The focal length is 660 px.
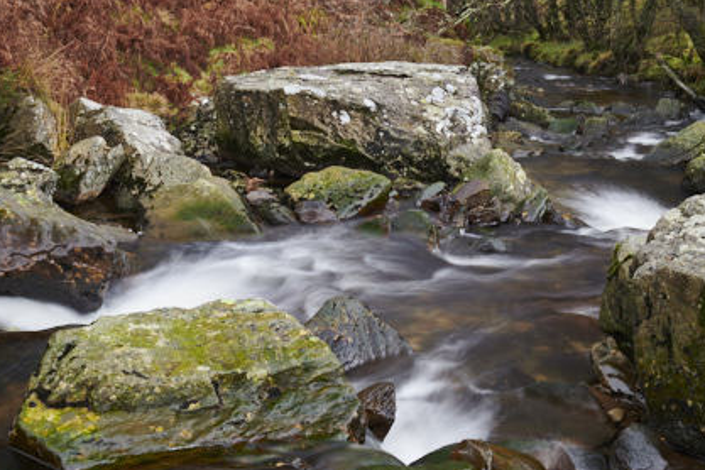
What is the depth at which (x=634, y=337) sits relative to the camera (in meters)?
3.68

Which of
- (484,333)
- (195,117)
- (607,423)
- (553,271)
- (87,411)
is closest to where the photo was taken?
(87,411)

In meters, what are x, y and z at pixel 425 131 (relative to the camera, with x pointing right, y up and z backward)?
(0.98, 1.40, -8.76)

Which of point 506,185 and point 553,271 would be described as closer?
point 553,271

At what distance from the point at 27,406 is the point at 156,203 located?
428cm

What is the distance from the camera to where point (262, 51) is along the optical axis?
39.3ft

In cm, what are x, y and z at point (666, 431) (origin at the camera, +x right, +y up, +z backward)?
(170, -106, -350)

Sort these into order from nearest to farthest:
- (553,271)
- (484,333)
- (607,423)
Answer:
(607,423) → (484,333) → (553,271)

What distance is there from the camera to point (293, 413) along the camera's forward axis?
11.4 feet

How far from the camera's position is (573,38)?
89.4 ft

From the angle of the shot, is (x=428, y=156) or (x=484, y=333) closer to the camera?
(x=484, y=333)

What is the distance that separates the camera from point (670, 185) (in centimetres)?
962

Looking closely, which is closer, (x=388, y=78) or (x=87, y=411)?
(x=87, y=411)

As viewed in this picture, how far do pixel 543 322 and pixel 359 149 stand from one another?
13.4 ft

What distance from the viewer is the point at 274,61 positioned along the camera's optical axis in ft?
38.9

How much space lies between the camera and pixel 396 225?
25.0 feet

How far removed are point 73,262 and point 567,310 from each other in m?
4.15

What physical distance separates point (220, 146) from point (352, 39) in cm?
426

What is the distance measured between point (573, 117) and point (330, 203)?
8.75 meters

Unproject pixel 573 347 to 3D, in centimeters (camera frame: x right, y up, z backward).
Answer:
(165, -84, -484)

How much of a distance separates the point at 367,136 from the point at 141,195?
2948mm

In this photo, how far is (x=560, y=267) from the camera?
21.9ft

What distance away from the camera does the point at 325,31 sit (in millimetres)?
13399
